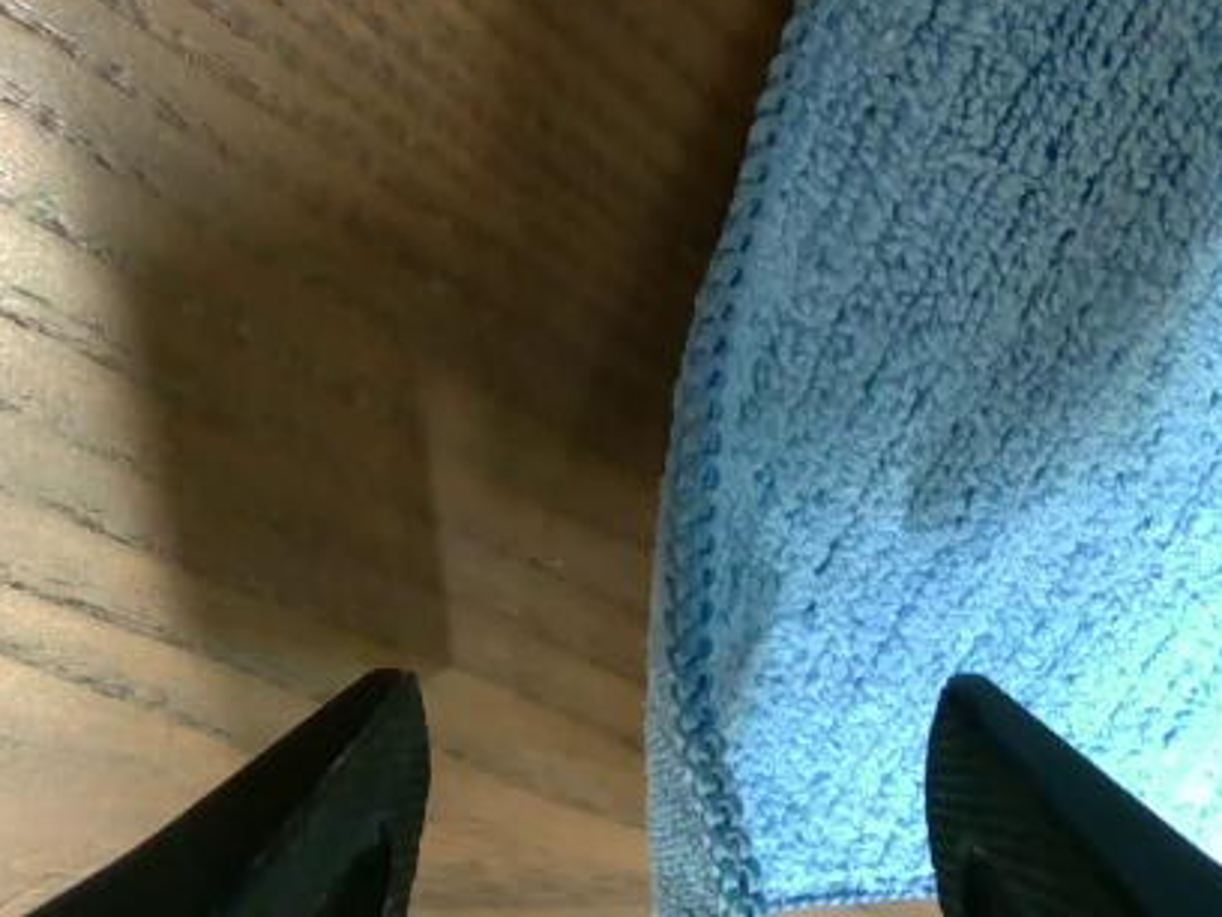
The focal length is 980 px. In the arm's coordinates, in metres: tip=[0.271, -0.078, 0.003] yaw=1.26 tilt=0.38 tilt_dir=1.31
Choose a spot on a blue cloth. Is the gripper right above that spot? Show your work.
Blue cloth: pixel (1151, 406)
Spot straight below the gripper: (658, 723)
Offset right in the image ≈ 0.068 m
Offset up in the image ≈ 0.019 m
Image right, in the arm's axes = (cos(yaw), sin(yaw)) = (cos(1.26), sin(1.26)) = (0.306, 0.952)
Image up, in the arm's axes = (-sin(yaw), cos(yaw)) = (-0.952, 0.306)
Move = offset right × image right + offset up × image up = 0.068 × (0.306, 0.952) + 0.019 × (-0.952, 0.306) = (0.003, 0.071) m
New position = tip + move = (0.271, -0.078) + (0.003, 0.071) = (0.274, -0.007) m
Length of the move = √(0.003² + 0.071²) = 0.071 m
Lined up (within 0.02 m)? 0.071 ≥ 0.02, so no
